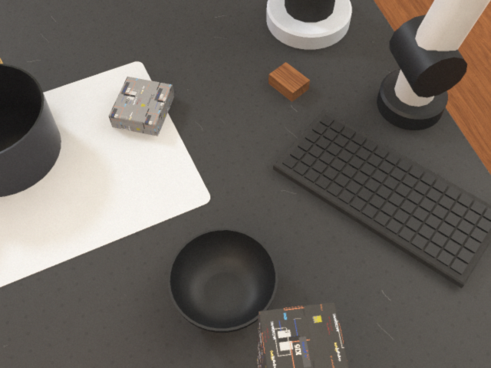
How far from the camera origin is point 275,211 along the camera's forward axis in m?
0.811

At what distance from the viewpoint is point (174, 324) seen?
28.60 inches

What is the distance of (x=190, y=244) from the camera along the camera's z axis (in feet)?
2.420

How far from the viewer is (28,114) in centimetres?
89.9

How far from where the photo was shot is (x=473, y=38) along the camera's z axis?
2228mm

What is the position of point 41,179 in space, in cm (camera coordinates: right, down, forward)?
(-29.5, -0.6, 84.0)

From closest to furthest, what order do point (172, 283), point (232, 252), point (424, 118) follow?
point (172, 283)
point (232, 252)
point (424, 118)

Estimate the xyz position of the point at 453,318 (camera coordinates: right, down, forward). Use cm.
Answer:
(26.1, 16.9, 72.8)

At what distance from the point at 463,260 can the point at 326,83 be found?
35.4cm

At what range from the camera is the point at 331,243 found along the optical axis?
2.574 feet

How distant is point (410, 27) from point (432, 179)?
0.213 m

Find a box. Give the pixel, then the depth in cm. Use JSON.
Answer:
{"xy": [142, 106], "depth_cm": 87.4}

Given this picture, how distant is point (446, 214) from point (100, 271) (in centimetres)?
47.2

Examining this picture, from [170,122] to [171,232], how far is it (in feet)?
0.624

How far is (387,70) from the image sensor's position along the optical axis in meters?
0.949

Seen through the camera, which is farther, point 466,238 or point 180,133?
point 180,133

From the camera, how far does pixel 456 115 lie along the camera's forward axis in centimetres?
203.1

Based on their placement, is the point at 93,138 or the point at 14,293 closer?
the point at 14,293
